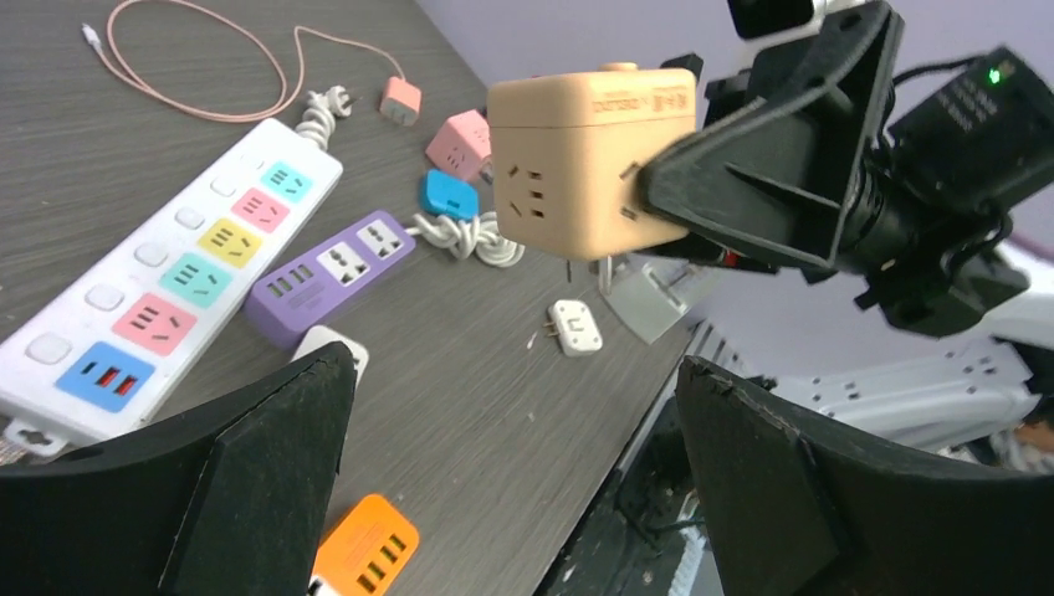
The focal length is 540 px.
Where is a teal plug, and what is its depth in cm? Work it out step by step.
Pixel: (449, 194)
Opposite edges: (420, 189), (479, 203)
Size in pixels = √((479 − 420)² + (203 − 189)²) = 61 px
Real size ≈ 7.0 cm
Distance = focal length × real size / size in pixels = 540 × 7.0 / 61 = 62.0 cm
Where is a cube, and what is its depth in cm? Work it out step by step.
Pixel: (578, 163)
Opposite edges: (589, 73), (603, 257)
Size in pixels = √((603 − 589)² + (257 − 73)²) = 185 px
Real size ≈ 5.4 cm
Distance = focal length × real size / size in pixels = 540 × 5.4 / 185 = 15.8 cm
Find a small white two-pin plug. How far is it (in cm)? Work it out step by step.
Pixel: (576, 325)
Opposite edges: (559, 299), (584, 356)
Size in pixels = √((584 − 559)² + (356 − 299)²) = 62 px
Real size ≈ 7.0 cm
Distance = focal length × real size / size in pixels = 540 × 7.0 / 62 = 61.0 cm
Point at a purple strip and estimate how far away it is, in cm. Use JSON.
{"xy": [329, 266], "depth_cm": 43.2}
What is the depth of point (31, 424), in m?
0.28
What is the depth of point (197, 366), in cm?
36.0
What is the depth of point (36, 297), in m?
0.33
